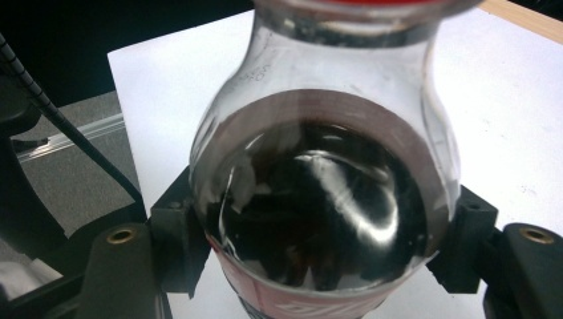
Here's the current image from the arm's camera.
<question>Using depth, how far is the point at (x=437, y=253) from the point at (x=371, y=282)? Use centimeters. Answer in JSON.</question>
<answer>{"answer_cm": 2.8}</answer>
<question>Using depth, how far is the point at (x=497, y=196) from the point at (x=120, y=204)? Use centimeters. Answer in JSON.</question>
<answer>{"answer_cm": 102.6}</answer>
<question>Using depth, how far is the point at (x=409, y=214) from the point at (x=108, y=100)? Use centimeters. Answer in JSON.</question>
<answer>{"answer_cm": 150.1}</answer>
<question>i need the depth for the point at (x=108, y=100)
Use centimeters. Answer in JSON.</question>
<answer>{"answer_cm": 129.8}</answer>
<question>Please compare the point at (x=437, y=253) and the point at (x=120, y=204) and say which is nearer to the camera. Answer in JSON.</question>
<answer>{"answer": "point at (x=437, y=253)"}</answer>
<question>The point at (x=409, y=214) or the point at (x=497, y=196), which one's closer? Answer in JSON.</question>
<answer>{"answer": "point at (x=409, y=214)"}</answer>
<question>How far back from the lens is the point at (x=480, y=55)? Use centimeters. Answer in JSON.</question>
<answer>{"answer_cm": 34.1}</answer>
